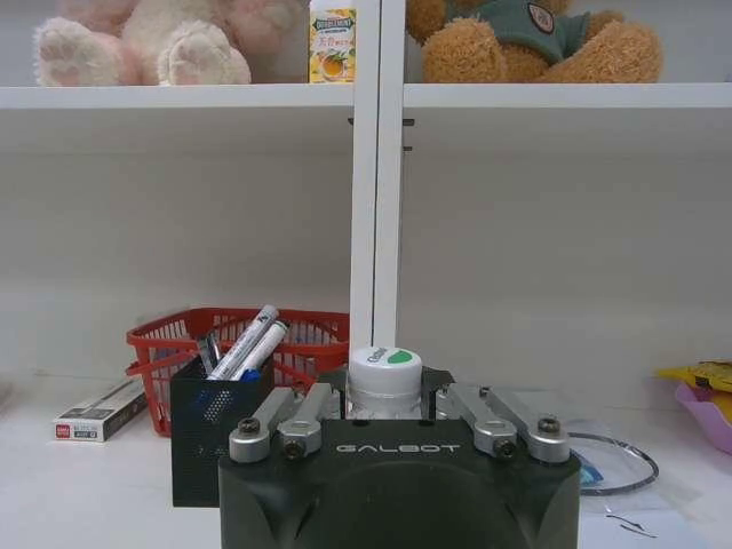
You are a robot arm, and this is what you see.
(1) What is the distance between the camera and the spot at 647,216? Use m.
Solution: 0.566
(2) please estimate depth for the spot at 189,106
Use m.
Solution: 0.362
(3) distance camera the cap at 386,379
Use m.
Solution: 0.188
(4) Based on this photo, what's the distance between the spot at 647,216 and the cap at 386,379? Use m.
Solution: 0.532
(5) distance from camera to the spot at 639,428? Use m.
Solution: 0.535
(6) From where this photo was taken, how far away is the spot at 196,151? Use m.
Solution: 0.572
